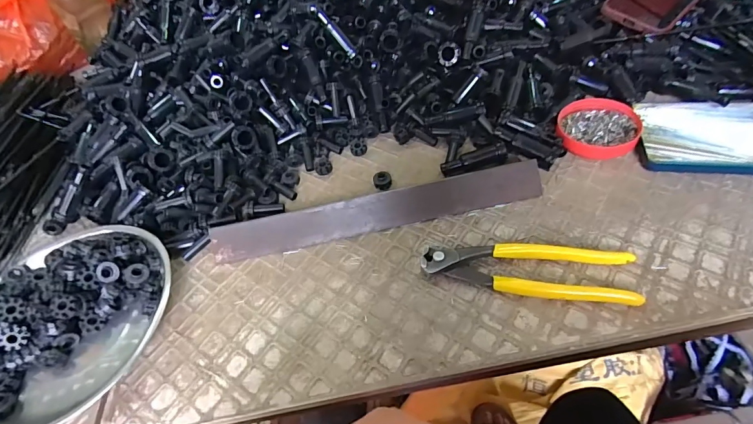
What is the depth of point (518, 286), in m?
0.336
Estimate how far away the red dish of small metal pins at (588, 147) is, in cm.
43.2
